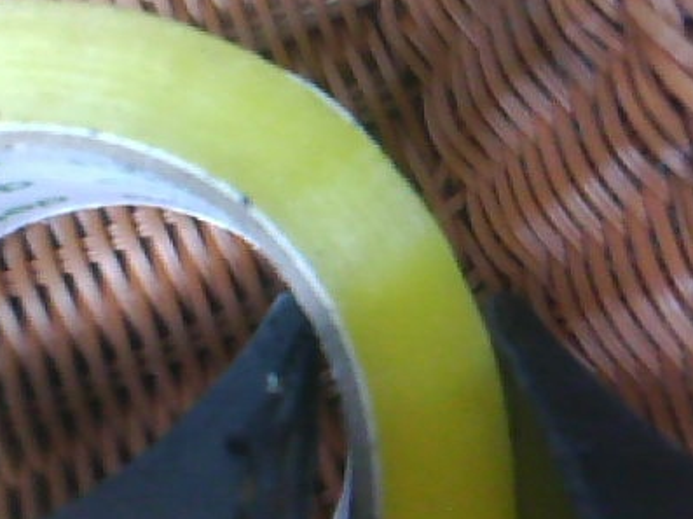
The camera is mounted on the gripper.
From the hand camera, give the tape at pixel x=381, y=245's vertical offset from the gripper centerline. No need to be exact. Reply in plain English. The up/down move of the end effector in its own frame that lines it up with the tape at pixel x=381, y=245 is 3 cm up.
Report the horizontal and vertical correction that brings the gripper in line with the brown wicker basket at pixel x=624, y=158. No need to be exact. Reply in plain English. Before approaching the brown wicker basket at pixel x=624, y=158, the arm must first move 3 cm right and 3 cm up.
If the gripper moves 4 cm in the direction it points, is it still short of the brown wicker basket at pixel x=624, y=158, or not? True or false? false
